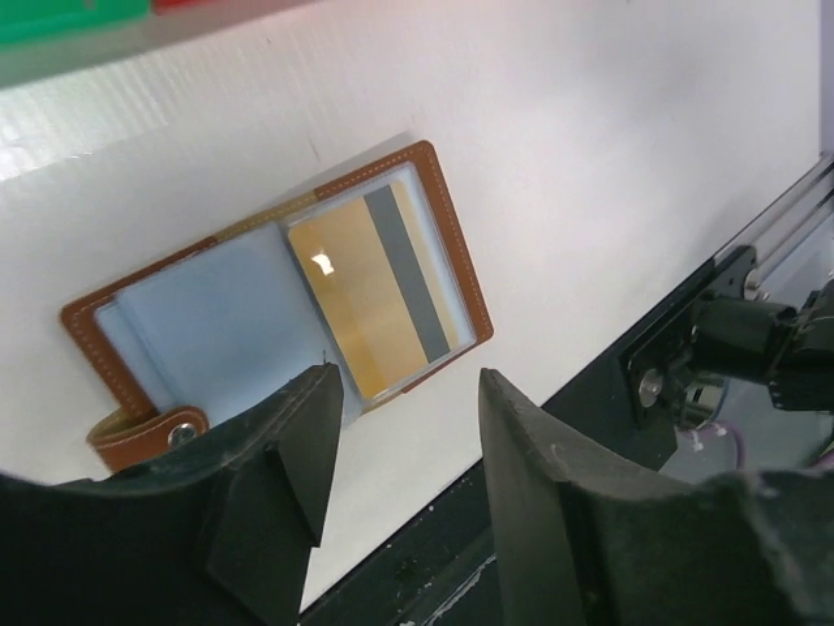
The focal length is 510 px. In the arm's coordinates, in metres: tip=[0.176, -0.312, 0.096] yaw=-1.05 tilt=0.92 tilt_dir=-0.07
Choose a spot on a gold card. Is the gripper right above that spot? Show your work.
Gold card: pixel (372, 294)
Spot straight below the gripper: (303, 330)
Offset right in the picture ≈ 0.030 m
Offset up in the picture ≈ 0.014 m
Picture right, in the arm's axes = (cos(yaw), sin(yaw)) = (cos(-1.05), sin(-1.05)) = (0.498, -0.867)
Picture up, in the arm's axes = (-sin(yaw), cos(yaw)) = (0.867, 0.498)
Move = offset right × picture right + offset up × picture up = 0.030 × (0.498, -0.867) + 0.014 × (0.867, 0.498) = (0.027, -0.019) m
New position = tip + move = (0.176, -0.312) + (0.027, -0.019) = (0.203, -0.331) m
Length of the move = √(0.027² + (-0.019)²) = 0.033 m
Lined up (within 0.02 m)? 0.033 ≥ 0.02, so no
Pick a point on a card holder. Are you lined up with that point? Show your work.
Card holder: pixel (280, 294)
Spot straight below the gripper: (303, 330)
Offset right in the picture ≈ -0.009 m
Offset up in the picture ≈ 0.017 m
Picture right, in the arm's axes = (cos(yaw), sin(yaw)) = (cos(-1.05), sin(-1.05)) = (0.498, -0.867)
Picture up, in the arm's axes = (-sin(yaw), cos(yaw)) = (0.867, 0.498)
Move = offset right × picture right + offset up × picture up = -0.009 × (0.498, -0.867) + 0.017 × (0.867, 0.498) = (0.010, 0.016) m
New position = tip + move = (0.176, -0.312) + (0.010, 0.016) = (0.186, -0.296) m
Length of the move = √(0.010² + 0.016²) = 0.019 m
Lined up (within 0.02 m)? 0.019 < 0.02, so yes
